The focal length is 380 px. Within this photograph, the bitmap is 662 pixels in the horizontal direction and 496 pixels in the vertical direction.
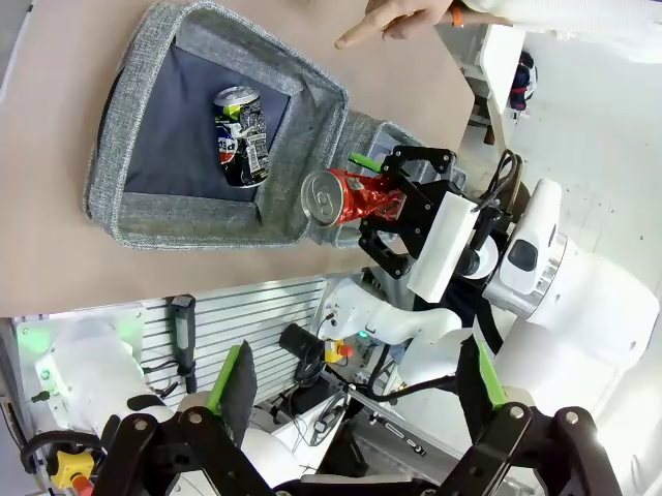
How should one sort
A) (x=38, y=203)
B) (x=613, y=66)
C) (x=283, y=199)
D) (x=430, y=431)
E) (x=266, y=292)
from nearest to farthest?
(x=38, y=203), (x=283, y=199), (x=266, y=292), (x=613, y=66), (x=430, y=431)

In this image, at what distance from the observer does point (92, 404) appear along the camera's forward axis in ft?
1.290

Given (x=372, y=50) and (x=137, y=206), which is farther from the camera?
(x=372, y=50)

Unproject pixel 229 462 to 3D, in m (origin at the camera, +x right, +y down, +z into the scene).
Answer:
(-0.027, 0.053, 0.082)

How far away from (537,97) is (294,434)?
138.93 inches

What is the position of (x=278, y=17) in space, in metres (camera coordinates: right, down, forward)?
(-0.071, -0.297, 0.402)

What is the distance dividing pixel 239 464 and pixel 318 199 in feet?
0.967

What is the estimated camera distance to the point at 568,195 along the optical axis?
3.117 m

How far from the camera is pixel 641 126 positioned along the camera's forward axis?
2433 millimetres

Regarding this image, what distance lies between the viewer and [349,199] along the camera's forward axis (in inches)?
13.33

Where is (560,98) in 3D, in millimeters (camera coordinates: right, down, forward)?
(2080, -1437, 2836)

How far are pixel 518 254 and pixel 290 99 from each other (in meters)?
0.358

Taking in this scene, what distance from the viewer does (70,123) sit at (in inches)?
10.42

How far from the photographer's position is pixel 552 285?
27.6 cm

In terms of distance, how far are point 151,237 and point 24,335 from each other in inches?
12.35

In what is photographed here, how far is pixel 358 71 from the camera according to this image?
58.2 cm

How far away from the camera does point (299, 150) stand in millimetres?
505

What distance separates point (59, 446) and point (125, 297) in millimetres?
407

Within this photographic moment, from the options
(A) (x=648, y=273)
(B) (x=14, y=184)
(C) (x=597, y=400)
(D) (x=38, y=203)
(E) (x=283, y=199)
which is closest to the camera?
(B) (x=14, y=184)

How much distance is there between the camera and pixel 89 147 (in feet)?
0.955

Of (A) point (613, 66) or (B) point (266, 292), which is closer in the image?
(B) point (266, 292)

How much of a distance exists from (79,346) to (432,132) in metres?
0.927
